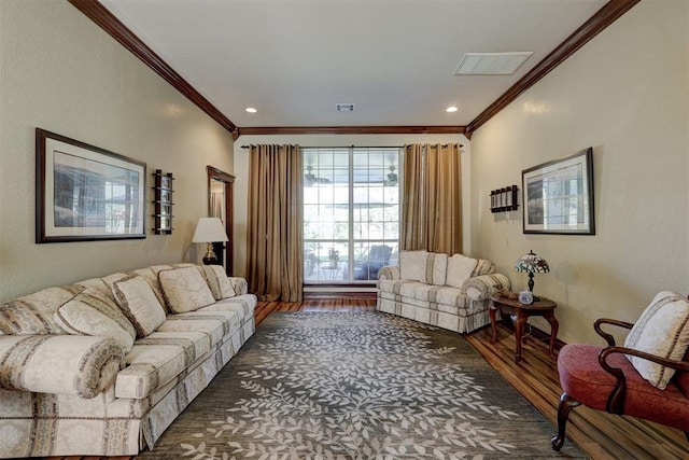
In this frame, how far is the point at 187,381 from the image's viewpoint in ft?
7.32

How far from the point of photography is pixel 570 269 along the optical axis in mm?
3016

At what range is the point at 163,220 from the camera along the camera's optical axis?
3420 mm

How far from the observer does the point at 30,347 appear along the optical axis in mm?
1583

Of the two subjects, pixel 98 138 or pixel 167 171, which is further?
pixel 167 171

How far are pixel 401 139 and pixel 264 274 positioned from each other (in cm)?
335

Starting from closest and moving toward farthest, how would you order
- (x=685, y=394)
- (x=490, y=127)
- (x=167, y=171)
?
(x=685, y=394)
(x=167, y=171)
(x=490, y=127)

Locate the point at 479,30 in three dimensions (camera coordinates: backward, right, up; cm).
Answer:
(-271, 118, 174)

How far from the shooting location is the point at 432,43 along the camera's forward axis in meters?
2.89

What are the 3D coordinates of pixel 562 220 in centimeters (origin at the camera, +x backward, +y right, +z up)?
(-306, 215, 10)

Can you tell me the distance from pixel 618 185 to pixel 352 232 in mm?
3755

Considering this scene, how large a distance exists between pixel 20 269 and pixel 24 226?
0.27 meters

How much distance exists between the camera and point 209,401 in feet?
7.55

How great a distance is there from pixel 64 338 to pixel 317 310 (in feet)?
11.0

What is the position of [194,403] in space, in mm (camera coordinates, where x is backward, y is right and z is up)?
(-2271, -1098, -1267)

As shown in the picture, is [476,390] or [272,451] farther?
[476,390]

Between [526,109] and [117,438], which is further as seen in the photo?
[526,109]

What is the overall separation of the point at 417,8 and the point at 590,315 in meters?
3.00

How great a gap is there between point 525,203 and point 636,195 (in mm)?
1402

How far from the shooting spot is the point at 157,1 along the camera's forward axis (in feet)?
7.79

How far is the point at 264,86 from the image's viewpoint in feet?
12.4

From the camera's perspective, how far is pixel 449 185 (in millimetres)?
5297

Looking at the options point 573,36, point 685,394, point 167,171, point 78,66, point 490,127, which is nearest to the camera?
point 685,394
